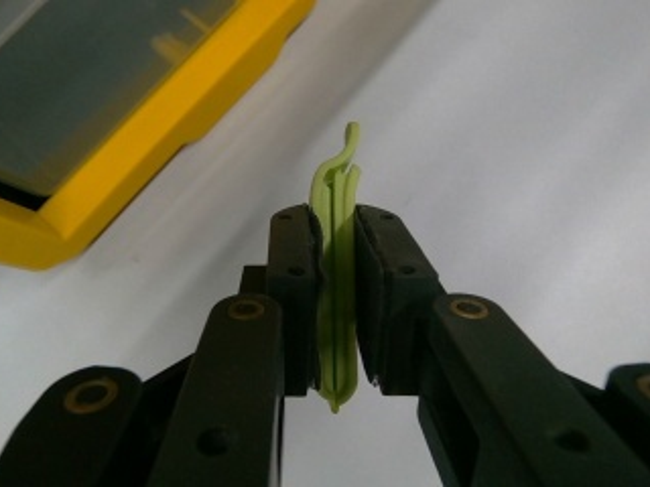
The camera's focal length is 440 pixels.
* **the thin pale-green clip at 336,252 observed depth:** 9.8 centimetres
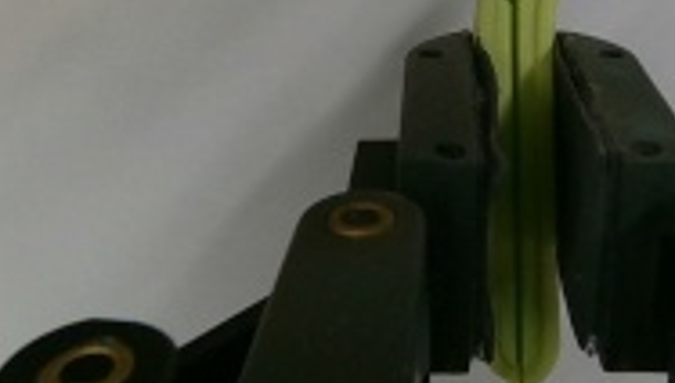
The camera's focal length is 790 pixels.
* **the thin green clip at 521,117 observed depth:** 9.7 centimetres
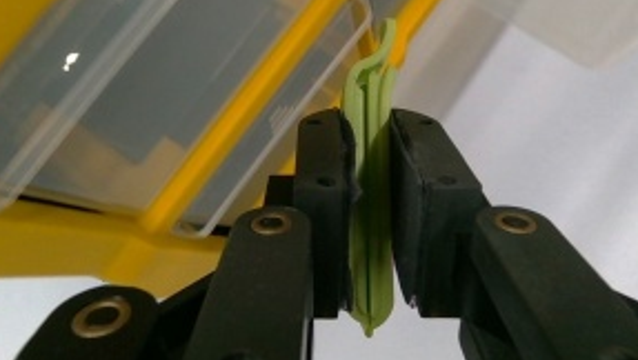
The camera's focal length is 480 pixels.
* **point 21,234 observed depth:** 11.7 centimetres
